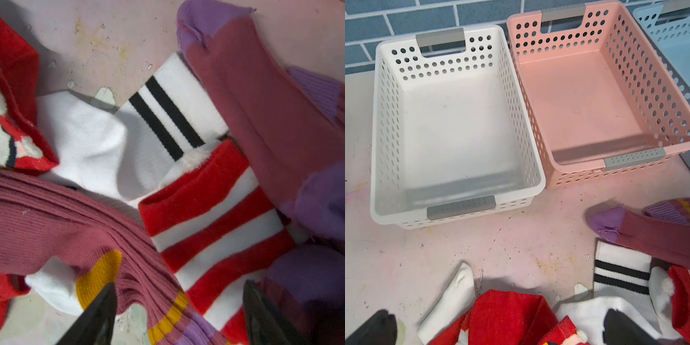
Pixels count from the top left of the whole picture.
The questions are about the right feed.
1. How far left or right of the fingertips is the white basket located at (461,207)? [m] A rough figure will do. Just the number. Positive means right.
-0.04
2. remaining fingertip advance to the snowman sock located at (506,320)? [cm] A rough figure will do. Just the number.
10
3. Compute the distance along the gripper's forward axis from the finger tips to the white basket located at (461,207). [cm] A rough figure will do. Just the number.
16
